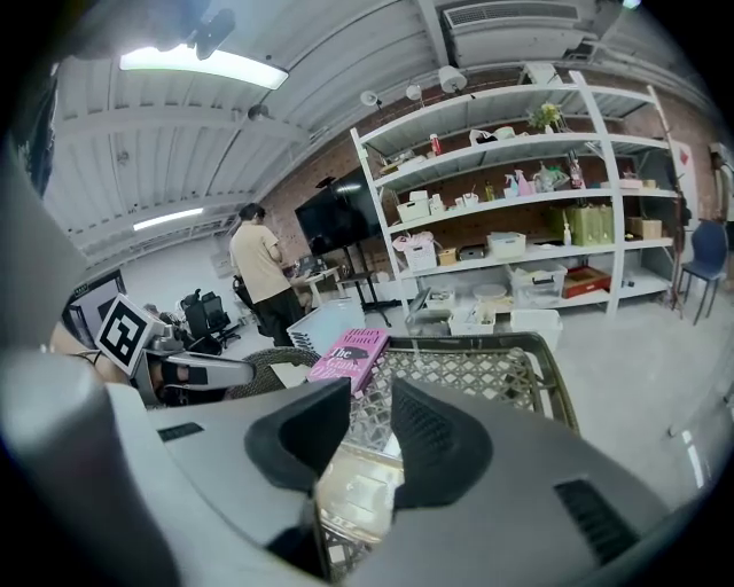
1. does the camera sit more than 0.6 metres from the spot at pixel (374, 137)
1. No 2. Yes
2
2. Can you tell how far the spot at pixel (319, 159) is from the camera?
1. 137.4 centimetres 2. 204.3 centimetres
2
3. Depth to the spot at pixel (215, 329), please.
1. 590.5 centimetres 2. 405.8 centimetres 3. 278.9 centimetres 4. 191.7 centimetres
3
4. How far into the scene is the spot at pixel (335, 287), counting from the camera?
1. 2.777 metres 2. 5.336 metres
1
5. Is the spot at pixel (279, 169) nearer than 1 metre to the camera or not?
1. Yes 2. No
2
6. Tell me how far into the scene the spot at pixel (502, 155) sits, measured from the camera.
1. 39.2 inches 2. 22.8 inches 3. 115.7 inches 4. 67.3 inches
1
